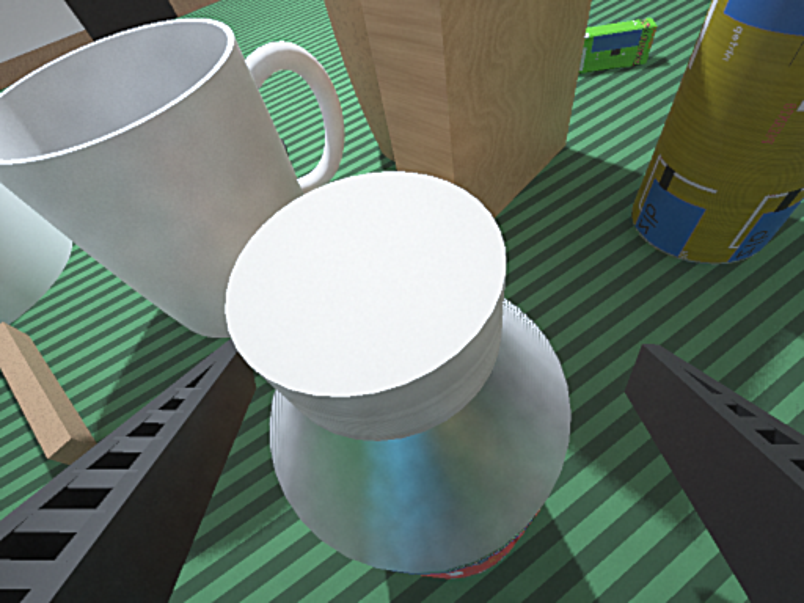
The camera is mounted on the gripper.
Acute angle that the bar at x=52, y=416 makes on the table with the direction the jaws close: 39 deg
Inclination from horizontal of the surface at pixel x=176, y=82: 90 deg
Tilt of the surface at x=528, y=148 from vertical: 0 deg
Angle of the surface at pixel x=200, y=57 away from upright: 0 deg
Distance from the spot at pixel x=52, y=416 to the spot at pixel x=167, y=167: 123 millimetres
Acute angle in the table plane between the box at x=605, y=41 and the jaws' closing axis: 3 deg
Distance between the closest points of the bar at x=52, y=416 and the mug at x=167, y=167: 56 millimetres
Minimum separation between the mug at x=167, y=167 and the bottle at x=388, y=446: 77 millimetres
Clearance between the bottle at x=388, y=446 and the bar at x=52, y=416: 121 millimetres
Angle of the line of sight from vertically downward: 37 deg
